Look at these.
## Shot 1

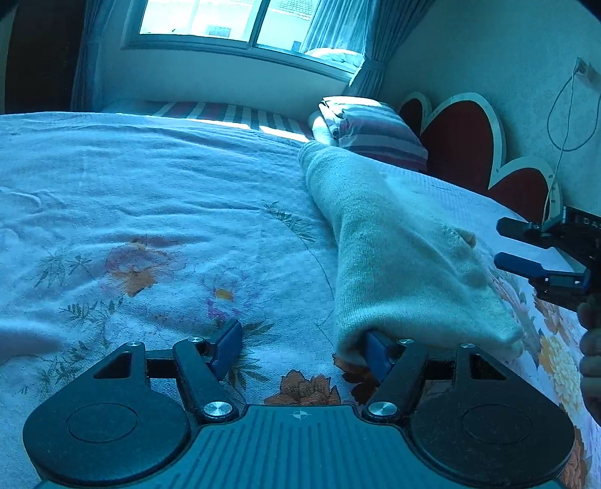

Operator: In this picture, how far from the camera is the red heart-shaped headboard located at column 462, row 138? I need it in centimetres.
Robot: 122 cm
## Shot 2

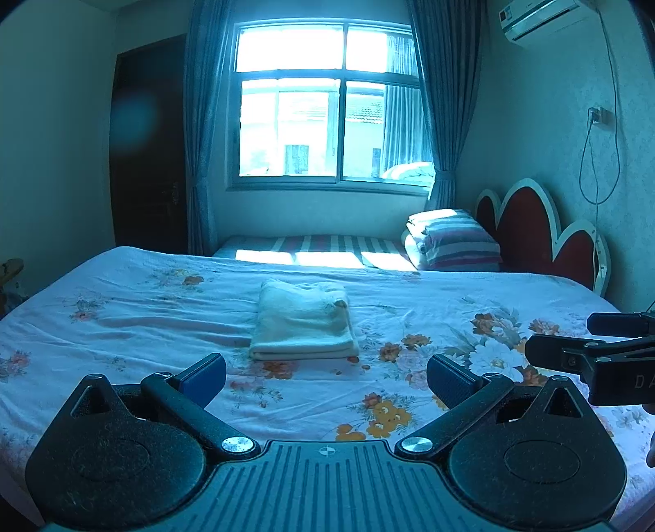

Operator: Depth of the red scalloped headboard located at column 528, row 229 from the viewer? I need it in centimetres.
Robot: 155 cm
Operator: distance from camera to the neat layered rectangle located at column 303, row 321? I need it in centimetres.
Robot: 58 cm
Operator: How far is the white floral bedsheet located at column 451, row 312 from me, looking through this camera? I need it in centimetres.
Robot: 70 cm
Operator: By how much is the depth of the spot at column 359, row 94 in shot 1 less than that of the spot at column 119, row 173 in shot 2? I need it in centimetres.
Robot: 53 cm
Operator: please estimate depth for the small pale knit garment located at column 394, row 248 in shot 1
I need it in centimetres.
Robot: 17 cm
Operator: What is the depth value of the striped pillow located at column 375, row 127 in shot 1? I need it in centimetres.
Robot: 122 cm
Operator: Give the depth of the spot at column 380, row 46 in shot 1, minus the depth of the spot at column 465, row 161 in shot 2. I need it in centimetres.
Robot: -70 cm
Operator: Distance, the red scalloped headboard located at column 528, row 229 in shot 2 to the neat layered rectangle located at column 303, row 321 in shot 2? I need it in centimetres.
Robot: 164 cm
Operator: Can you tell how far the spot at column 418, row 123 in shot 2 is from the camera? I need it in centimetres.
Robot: 219 cm
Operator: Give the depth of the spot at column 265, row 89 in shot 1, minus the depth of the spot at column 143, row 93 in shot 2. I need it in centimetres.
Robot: -29 cm
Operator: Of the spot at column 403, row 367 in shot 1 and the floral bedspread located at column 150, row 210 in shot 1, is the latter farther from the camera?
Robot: yes
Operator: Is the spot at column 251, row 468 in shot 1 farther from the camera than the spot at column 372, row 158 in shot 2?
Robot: no
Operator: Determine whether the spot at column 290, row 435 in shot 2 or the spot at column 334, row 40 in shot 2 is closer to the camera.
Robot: the spot at column 290, row 435 in shot 2
